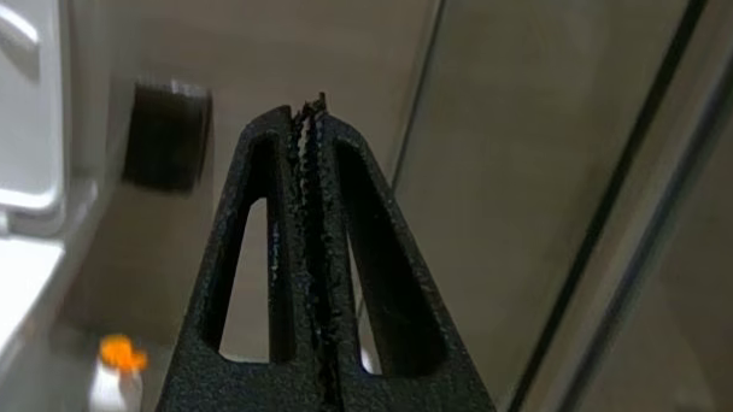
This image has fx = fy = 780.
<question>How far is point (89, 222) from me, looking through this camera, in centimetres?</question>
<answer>68 cm</answer>
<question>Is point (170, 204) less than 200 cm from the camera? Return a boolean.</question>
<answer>True</answer>
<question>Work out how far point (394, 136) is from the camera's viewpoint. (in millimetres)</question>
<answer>923 mm</answer>
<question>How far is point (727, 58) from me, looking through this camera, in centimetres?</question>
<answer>27 cm</answer>
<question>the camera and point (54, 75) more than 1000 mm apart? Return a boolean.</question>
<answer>False</answer>
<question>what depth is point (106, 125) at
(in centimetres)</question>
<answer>65 cm</answer>
